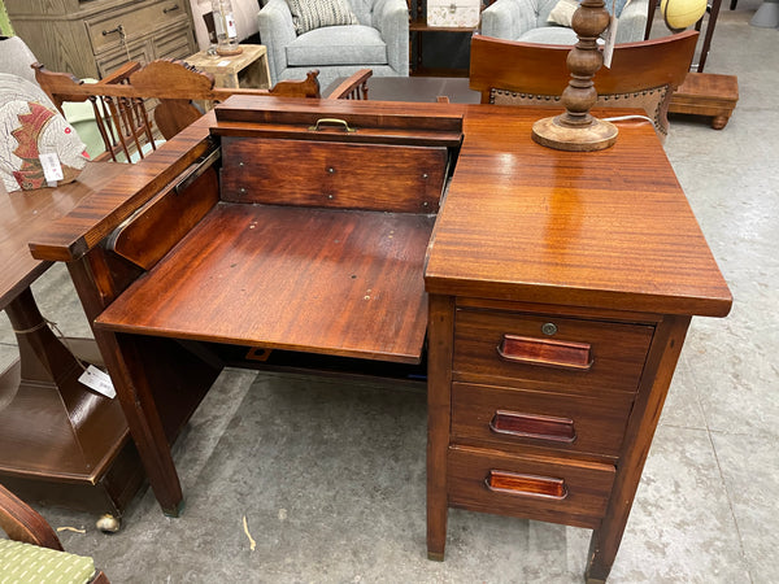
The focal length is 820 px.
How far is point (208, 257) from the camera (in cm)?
196.8
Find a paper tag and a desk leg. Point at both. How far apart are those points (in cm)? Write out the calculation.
Paper tag: pixel (610, 42), depth ≈ 177.2 cm
Desk leg: pixel (438, 421), depth ≈ 176.5 cm
Difference in the image plane ≈ 90.5 cm
Depth difference = 177.2 - 176.5 = 0.7 cm
Distance = sqrt(difference in the image plane^2 + depth difference^2) = sqrt(90.5^2 + 0.7^2) = 90.5 cm
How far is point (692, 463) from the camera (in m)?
2.330
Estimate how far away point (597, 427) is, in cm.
169.7
